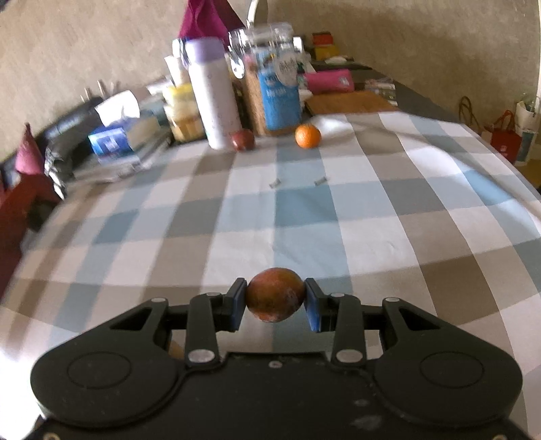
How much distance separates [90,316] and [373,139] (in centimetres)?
44.7

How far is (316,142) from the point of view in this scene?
0.37 metres

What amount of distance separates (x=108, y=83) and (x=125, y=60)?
0.746ft

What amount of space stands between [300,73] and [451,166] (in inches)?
18.77

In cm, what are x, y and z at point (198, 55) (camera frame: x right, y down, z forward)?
(-12.1, -25.6, 31.3)

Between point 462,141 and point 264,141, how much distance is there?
1.177 feet

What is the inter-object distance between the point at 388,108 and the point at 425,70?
4.313 ft

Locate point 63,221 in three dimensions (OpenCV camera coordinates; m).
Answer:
(-0.404, -0.002, 0.351)

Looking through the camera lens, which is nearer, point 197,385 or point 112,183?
point 197,385

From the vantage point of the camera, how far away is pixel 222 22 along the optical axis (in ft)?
2.11

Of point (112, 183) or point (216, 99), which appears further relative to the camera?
point (112, 183)

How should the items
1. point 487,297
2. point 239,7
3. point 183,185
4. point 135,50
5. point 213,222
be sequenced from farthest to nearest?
point 135,50 > point 239,7 > point 183,185 > point 213,222 > point 487,297

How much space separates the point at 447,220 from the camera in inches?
8.94

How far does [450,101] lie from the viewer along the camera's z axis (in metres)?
1.32

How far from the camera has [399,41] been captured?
111.6 centimetres

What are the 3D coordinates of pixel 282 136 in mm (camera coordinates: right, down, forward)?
(9, -146, 417)

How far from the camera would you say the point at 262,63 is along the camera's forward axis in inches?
12.89

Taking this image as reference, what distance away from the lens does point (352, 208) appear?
0.861 feet

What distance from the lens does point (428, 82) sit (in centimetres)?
126.3

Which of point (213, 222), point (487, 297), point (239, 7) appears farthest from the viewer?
point (239, 7)

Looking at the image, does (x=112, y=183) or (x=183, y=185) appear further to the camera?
(x=112, y=183)

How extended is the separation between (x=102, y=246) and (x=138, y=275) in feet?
0.33

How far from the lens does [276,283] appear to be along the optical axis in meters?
0.12
